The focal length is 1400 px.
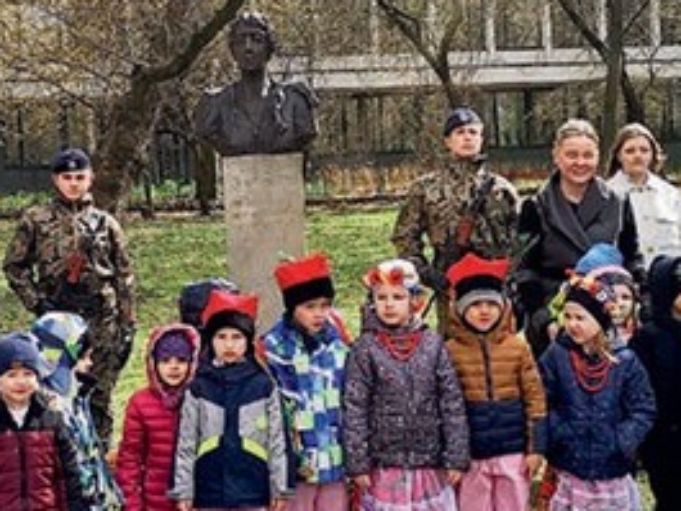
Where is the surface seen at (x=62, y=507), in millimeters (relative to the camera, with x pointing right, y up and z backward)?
(-1010, -918, -5026)

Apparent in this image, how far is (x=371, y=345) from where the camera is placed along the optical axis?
5.54 meters

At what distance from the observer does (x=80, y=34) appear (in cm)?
2062

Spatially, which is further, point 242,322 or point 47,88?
point 47,88

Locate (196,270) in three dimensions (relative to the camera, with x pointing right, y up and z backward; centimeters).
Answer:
(-191, -20, -1852)

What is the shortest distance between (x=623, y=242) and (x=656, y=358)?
2.71 ft

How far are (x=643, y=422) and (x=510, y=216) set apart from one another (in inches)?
56.1

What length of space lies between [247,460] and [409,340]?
81cm

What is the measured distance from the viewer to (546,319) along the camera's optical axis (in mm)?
6539

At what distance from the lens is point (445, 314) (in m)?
6.25

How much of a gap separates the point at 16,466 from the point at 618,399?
2428mm

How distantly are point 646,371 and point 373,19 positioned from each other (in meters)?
28.9

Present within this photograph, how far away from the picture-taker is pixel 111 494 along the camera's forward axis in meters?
5.44

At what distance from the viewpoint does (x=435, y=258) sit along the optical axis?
271 inches

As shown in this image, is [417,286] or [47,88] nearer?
[417,286]

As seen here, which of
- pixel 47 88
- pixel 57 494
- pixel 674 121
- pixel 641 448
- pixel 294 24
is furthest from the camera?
pixel 674 121

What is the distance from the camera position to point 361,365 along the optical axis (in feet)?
18.1

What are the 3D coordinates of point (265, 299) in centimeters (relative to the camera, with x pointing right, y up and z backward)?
(-39, -23, -722)

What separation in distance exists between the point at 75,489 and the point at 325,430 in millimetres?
1042

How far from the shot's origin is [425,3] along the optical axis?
113ft

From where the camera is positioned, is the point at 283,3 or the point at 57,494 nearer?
the point at 57,494

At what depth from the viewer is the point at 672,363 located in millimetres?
6008

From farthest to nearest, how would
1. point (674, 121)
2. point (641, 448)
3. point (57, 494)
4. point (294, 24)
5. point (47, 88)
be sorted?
1. point (674, 121)
2. point (294, 24)
3. point (47, 88)
4. point (641, 448)
5. point (57, 494)
